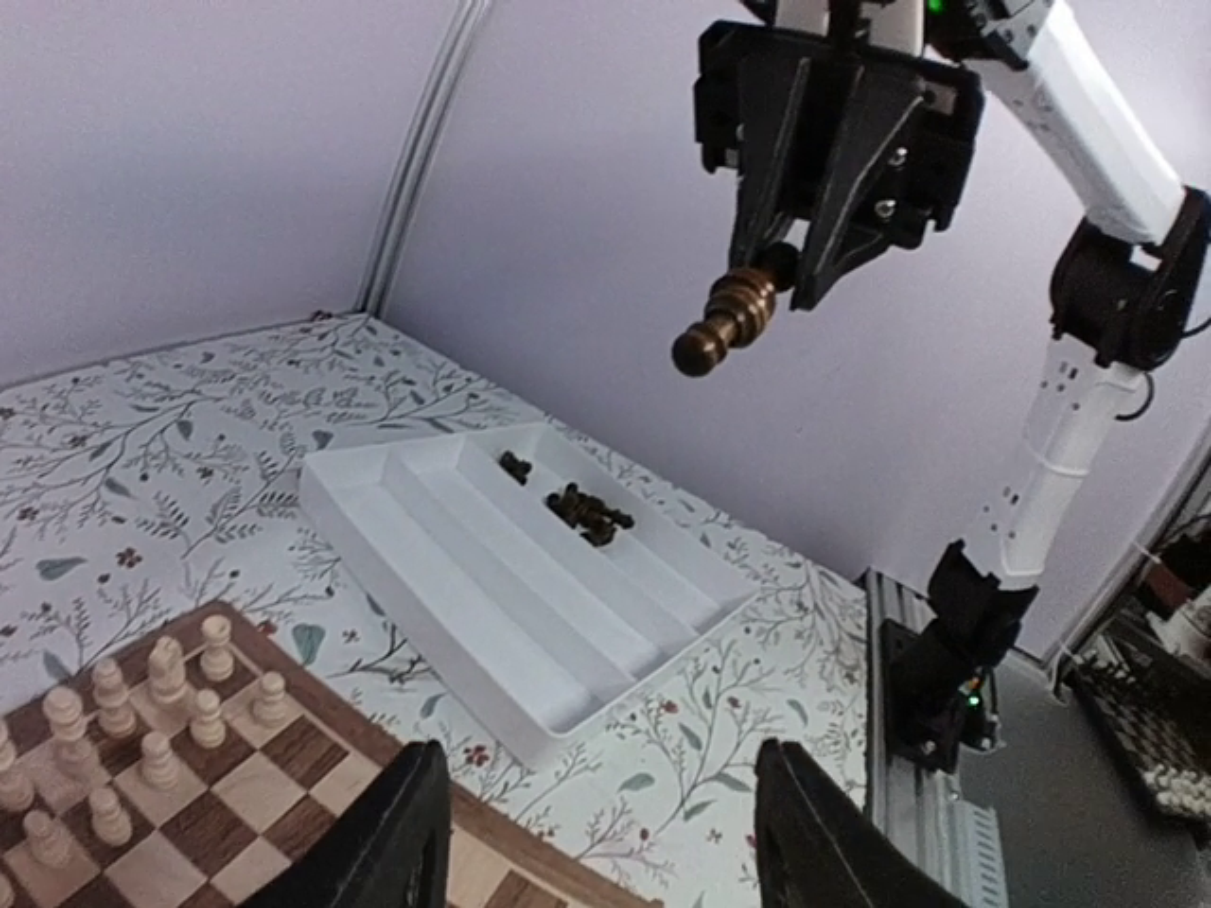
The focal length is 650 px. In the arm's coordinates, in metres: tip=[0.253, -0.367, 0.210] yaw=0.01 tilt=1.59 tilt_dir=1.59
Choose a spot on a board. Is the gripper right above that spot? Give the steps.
Board: pixel (254, 799)
Going straight down, the gripper lands: below the picture
Error right in the picture ≈ -0.081 m
Error up in the picture ≈ 0.070 m
Picture right, in the arm's axes = (cos(yaw), sin(yaw)) = (cos(0.01), sin(0.01)) = (1.000, 0.010)
Picture up, in the arm's axes = (-sin(yaw), cos(yaw)) = (-0.010, 1.000)
Move = error right × picture right + error up × picture up = -0.081 × (1.000, 0.010) + 0.070 × (-0.010, 1.000) = (-0.082, 0.069) m
New position = tip + move = (0.253, -0.367) + (-0.082, 0.069) = (0.171, -0.298) m
Distance to move = √((-0.082)² + 0.069²) = 0.107 m
Lined up (within 0.02 m)? 0.107 ≥ 0.02, so no
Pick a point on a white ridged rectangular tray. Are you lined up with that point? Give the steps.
White ridged rectangular tray: pixel (540, 625)
Going straight down, the gripper lands: below the picture
Error right in the picture ≈ 0.033 m
Error up in the picture ≈ 0.258 m
Picture right, in the arm's axes = (cos(yaw), sin(yaw)) = (cos(0.01), sin(0.01)) = (1.000, 0.010)
Picture up, in the arm's axes = (-sin(yaw), cos(yaw)) = (-0.010, 1.000)
Move = error right × picture right + error up × picture up = 0.033 × (1.000, 0.010) + 0.258 × (-0.010, 1.000) = (0.030, 0.258) m
New position = tip + move = (0.253, -0.367) + (0.030, 0.258) = (0.283, -0.109) m
Distance to move = √(0.030² + 0.258²) = 0.260 m
Lined up (within 0.02 m)? 0.260 ≥ 0.02, so no
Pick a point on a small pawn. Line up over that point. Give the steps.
Small pawn: pixel (209, 729)
Going straight down, the gripper lands: below the picture
Error right in the picture ≈ -0.110 m
Error up in the picture ≈ 0.088 m
Picture right, in the arm's axes = (cos(yaw), sin(yaw)) = (cos(0.01), sin(0.01)) = (1.000, 0.010)
Picture up, in the arm's axes = (-sin(yaw), cos(yaw)) = (-0.010, 1.000)
Move = error right × picture right + error up × picture up = -0.110 × (1.000, 0.010) + 0.088 × (-0.010, 1.000) = (-0.111, 0.087) m
New position = tip + move = (0.253, -0.367) + (-0.111, 0.087) = (0.142, -0.280) m
Distance to move = √((-0.111)² + 0.087²) = 0.141 m
Lined up before the move (within 0.02 m)? 0.141 ≥ 0.02, so no
